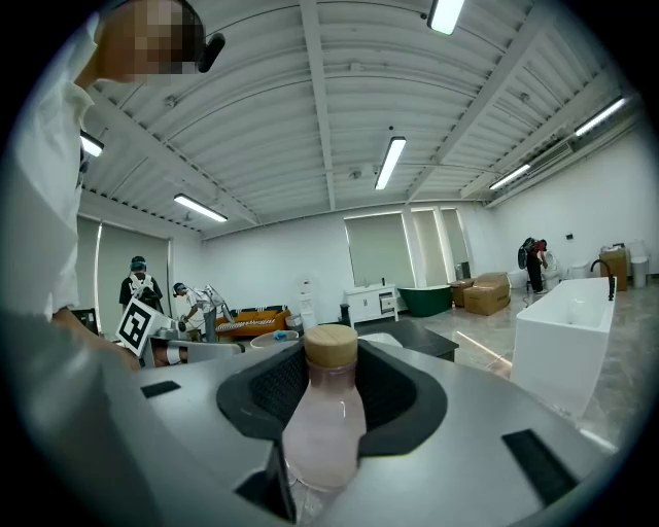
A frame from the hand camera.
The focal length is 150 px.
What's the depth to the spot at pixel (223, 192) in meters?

2.34 m

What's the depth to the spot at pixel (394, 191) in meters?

3.42 m

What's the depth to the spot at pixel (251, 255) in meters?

3.79 m

